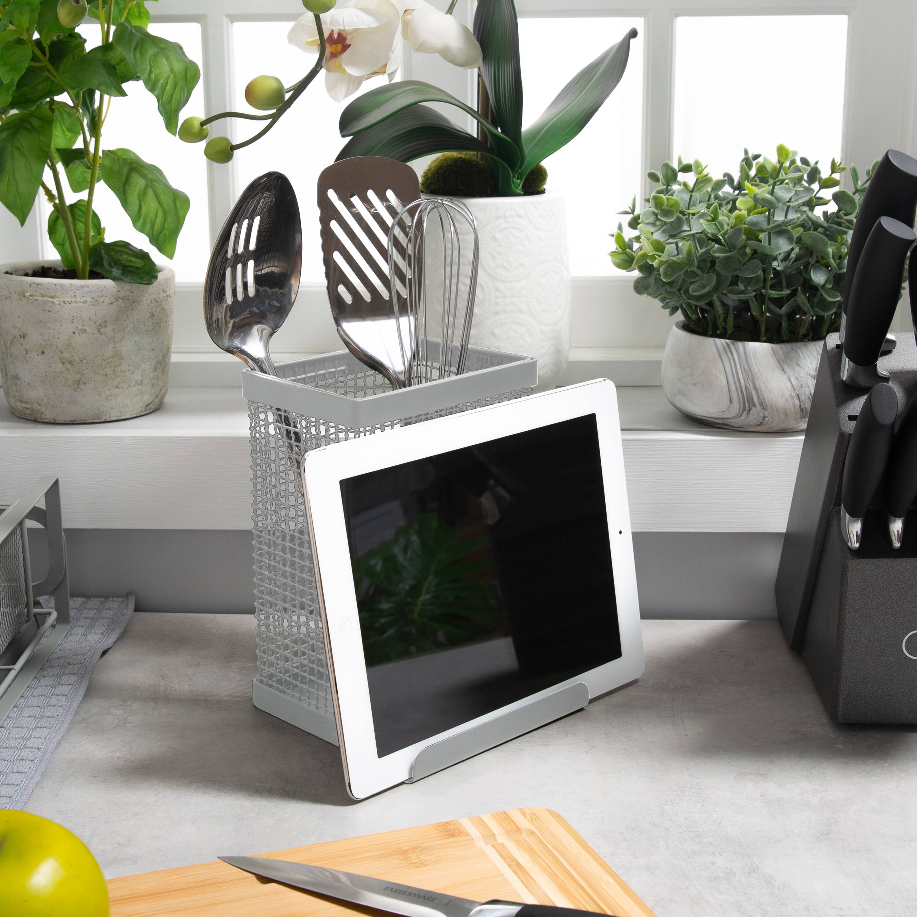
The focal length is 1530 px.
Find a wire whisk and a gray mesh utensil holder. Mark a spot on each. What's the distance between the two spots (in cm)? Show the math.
Wire whisk: pixel (439, 274), depth ≈ 105.1 cm
Gray mesh utensil holder: pixel (281, 500), depth ≈ 92.7 cm
Offset in the image plane ≈ 17.9 cm
Depth offset = 105.1 - 92.7 = 12.4 cm
Straight-line distance = sqrt(offset in the image plane^2 + depth offset^2) = sqrt(17.9^2 + 12.4^2) = 21.8 cm
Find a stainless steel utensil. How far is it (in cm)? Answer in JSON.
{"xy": [256, 282], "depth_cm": 94.3}
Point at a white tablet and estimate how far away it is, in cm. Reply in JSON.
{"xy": [471, 570], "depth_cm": 88.8}
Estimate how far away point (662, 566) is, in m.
1.089
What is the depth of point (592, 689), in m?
0.953
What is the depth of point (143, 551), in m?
1.099
